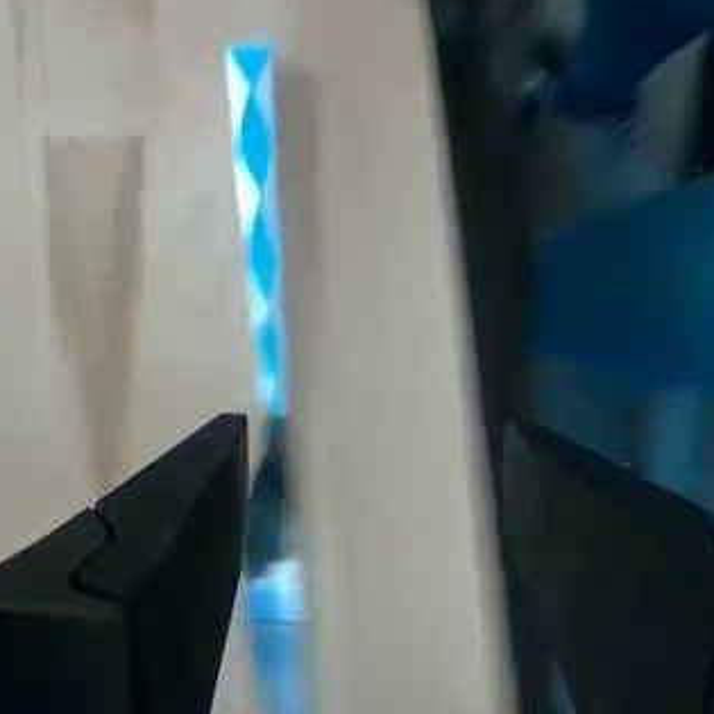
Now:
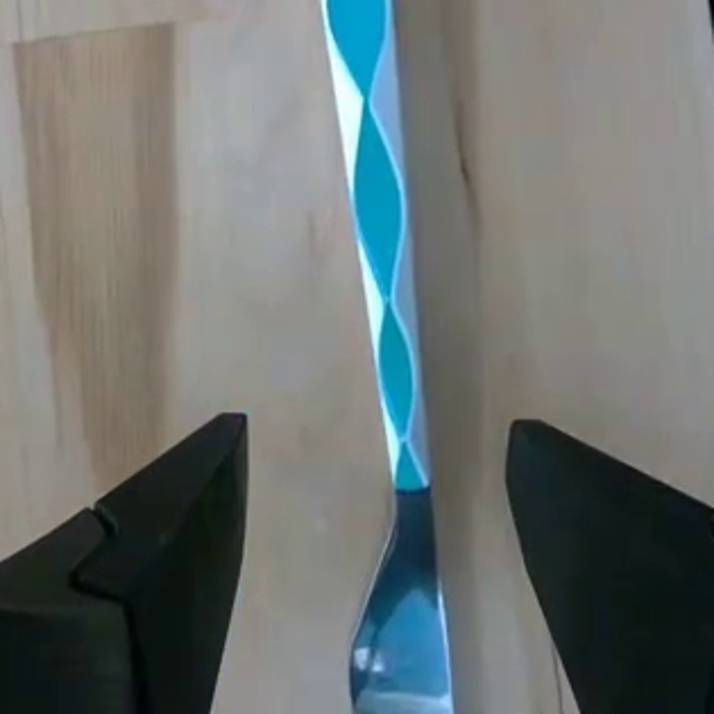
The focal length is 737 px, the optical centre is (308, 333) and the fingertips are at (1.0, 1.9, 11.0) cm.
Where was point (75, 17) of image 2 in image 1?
[87, 124]
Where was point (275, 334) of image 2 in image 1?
[198, 329]
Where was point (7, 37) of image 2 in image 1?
[41, 130]
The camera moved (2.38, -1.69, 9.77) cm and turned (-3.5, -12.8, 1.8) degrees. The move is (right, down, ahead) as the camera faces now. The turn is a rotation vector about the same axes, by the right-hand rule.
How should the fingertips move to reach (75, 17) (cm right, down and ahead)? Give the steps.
Same point in image 1: (87, 124)
Lens distortion: small
With the camera's turn undone = (87, 124) rotated by (3.5, 12.8, -1.8) degrees = (249, 89)
Parallax in x = 249 - 75 = 174 px
Pixels from centre = 249 - 308 = -59 px
Depth = (focal length · move right - pixels from centre · move ahead) / parallax = (737 · 2.38 - (-59) · 9.77) / 174 = (1754.06 - (-576.43)) / 174 = 2330.49 / 174 = 13.4 cm
Right of the camera = (x - centre x) · depth / focal length = (75 - 308) · 13.4 / 737 = -4.2 cm
Down from the camera = (y - centre y) · depth / focal length = (17 - 333) · 13.4 / 737 = -5.7 cm
From the fingertips = (right, down, depth) - fingertips = (-4.2, -5.7, 13.4) - (1.0, 1.9, 11.0) = (-5.2, -7.6, 2.4) cm
Between the fingers? no
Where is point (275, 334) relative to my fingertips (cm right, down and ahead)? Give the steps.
Same point in image 1: (198, 329)
Lens distortion: small
With the camera's turn undone = (198, 329) rotated by (3.5, 12.8, -1.8) degrees = (363, 285)
Parallax in x = 363 - 275 = 88 px
Pixels from centre = 363 - 308 = 55 px
Depth = (focal length · move right - pixels from centre · move ahead) / parallax = (737 · 2.38 - 55 · 9.77) / 88 = (1754.06 - 537.35) / 88 = 1216.71 / 88 = 13.8 cm
Right of the camera = (x - centre x) · depth / focal length = (275 - 308) · 13.8 / 737 = -0.6 cm
Down from the camera = (y - centre y) · depth / focal length = (334 - 333) · 13.8 / 737 = 0.0 cm
From the fingertips = (right, down, depth) - fingertips = (-0.6, 0.0, 13.8) - (1.0, 1.9, 11.0) = (-1.6, -1.9, 2.8) cm
Between the fingers? no
